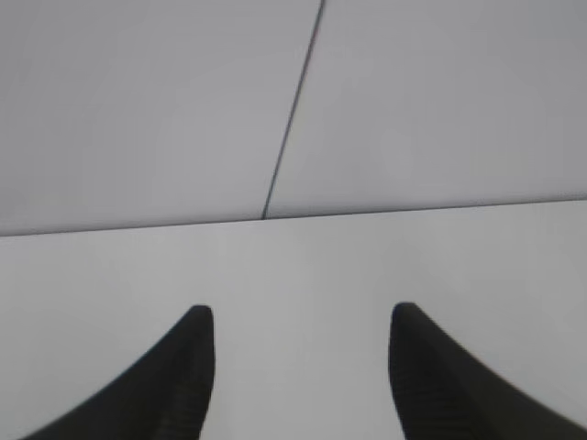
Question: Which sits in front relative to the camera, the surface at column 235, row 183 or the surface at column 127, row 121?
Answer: surface at column 127, row 121

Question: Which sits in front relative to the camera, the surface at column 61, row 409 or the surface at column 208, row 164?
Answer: surface at column 61, row 409

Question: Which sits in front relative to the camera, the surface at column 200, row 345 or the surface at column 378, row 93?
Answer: surface at column 200, row 345

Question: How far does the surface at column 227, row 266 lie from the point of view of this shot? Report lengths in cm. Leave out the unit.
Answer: 38.3

